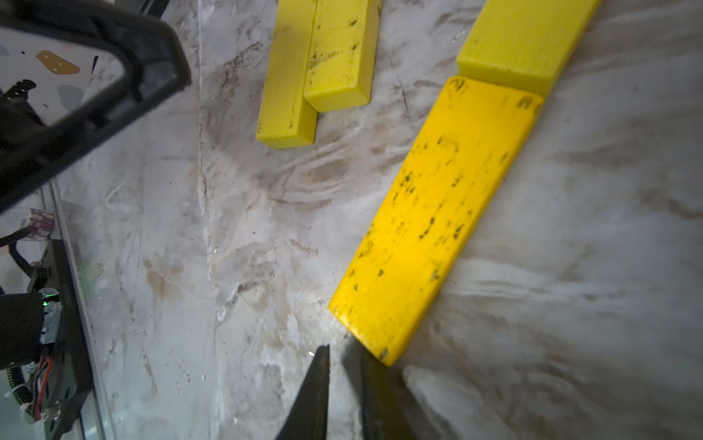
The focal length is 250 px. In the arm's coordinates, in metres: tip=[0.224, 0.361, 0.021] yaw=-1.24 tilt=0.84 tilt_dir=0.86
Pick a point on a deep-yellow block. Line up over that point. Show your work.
Deep-yellow block: at (437, 220)
Spot straight below the gripper: (355, 355)
Error right in the picture ≈ 0.038 m
Error up in the picture ≈ 0.045 m
Picture right, in the arm's axes = (cos(yaw), sin(yaw)) = (cos(-1.24), sin(-1.24)) = (0.325, -0.946)
Picture up, in the arm's axes = (-sin(yaw), cos(yaw)) = (0.946, 0.325)
Move = error right * picture right + error up * picture up = 0.038 * (0.325, -0.946) + 0.045 * (0.946, 0.325) = (0.055, -0.021) m
New position = tip + move = (0.224, 0.361) + (0.055, -0.021) = (0.279, 0.340) m
Length of the move = sqrt(0.055^2 + (-0.021)^2) = 0.059 m
Lined up to begin with (within 0.02 m)? 0.059 >= 0.02, so no
